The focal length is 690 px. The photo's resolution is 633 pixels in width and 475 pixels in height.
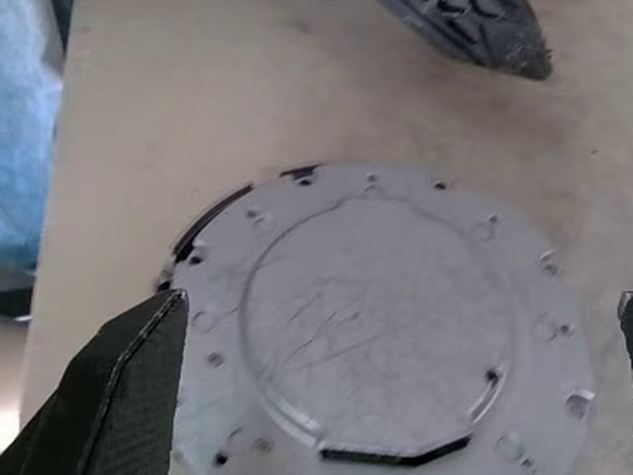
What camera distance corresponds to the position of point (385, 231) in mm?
179

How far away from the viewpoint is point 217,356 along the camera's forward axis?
161 mm

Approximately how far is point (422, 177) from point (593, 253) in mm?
56

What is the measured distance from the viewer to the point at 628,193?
8.25 inches

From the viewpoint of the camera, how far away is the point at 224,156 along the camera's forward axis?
8.54 inches

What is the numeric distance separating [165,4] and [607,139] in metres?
0.165

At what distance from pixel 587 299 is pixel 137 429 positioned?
144 millimetres

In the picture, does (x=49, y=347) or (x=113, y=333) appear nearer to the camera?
(x=113, y=333)

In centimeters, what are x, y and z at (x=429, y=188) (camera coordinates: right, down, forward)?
(3.1, -1.4, 18.8)

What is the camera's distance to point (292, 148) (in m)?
0.218

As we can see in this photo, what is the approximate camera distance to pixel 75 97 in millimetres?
233

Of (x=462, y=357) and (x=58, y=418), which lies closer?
(x=58, y=418)

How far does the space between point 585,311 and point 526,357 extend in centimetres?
3.6

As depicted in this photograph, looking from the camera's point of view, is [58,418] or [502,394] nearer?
[58,418]

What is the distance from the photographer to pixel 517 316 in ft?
0.547

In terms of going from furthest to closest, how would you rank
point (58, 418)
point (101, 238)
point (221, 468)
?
1. point (101, 238)
2. point (221, 468)
3. point (58, 418)

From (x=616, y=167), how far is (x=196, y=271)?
0.444 ft

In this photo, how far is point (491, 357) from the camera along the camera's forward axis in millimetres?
160

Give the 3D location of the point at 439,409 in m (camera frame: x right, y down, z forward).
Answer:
(0.027, 0.038, 0.151)

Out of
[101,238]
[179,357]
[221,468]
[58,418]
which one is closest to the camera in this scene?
[58,418]

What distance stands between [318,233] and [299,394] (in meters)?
0.044

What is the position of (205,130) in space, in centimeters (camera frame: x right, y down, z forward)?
(-3.6, -3.4, 22.2)

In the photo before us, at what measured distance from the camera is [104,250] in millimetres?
199
